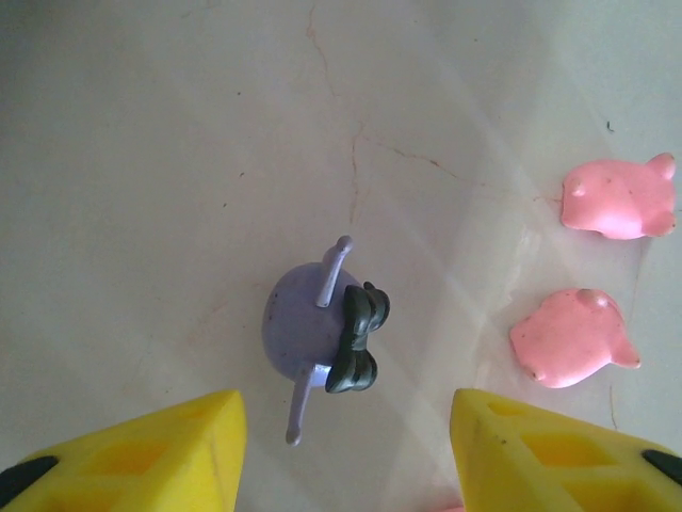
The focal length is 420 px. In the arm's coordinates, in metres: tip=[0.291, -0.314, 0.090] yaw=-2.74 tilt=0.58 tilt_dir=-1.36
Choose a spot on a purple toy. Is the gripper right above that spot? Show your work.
Purple toy: pixel (320, 337)
Going straight down, the gripper lands at: (340, 394)
Gap right in the image ≈ -0.005 m
Gap up in the image ≈ 0.014 m
Image right, in the arm's axes = (cos(yaw), sin(yaw)) = (cos(-2.74), sin(-2.74)) = (-0.920, -0.391)
Image up, in the arm's axes = (-sin(yaw), cos(yaw)) = (0.391, -0.920)
Move = gap right × image right + gap up × image up = -0.005 × (-0.920, -0.391) + 0.014 × (0.391, -0.920) = (0.010, -0.011) m
Target = tip + move = (0.291, -0.314) + (0.010, -0.011) = (0.301, -0.325) m
Length of the move = √(0.010² + (-0.011)²) = 0.015 m
Lined up (within 0.02 m)? 0.015 < 0.02, so yes
